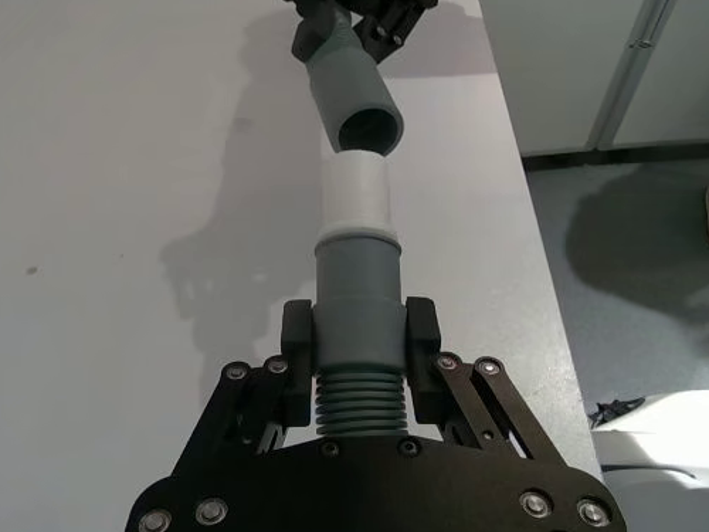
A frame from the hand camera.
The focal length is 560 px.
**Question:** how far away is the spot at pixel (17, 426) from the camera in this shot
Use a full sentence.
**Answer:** The camera sees the spot at pixel (17, 426) at a depth of 25.8 cm.

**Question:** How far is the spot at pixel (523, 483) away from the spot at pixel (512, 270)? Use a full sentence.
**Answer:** The distance separating the spot at pixel (523, 483) and the spot at pixel (512, 270) is roughly 24.3 cm.

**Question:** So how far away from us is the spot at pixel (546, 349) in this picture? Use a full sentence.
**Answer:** From the lens, the spot at pixel (546, 349) is about 31.6 cm away.

